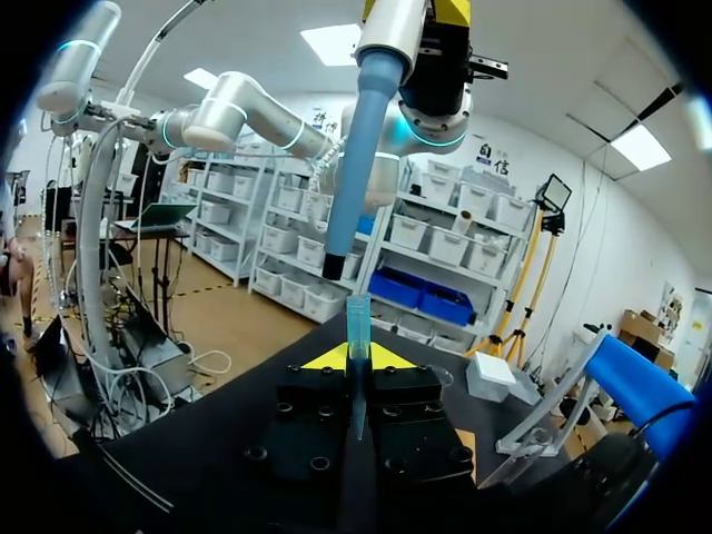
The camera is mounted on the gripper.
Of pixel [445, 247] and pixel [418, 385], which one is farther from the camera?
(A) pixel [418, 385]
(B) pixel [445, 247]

(B) pixel [445, 247]

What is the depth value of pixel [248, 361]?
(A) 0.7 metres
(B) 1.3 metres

(B) 1.3 metres

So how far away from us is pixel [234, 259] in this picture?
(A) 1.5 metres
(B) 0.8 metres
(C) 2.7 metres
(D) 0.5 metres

(C) 2.7 metres

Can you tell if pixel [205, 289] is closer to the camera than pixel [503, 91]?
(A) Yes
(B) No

(B) No

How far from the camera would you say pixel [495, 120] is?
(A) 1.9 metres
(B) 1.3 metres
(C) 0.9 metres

(A) 1.9 metres

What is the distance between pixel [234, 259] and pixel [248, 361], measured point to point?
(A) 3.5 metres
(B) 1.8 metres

(B) 1.8 metres

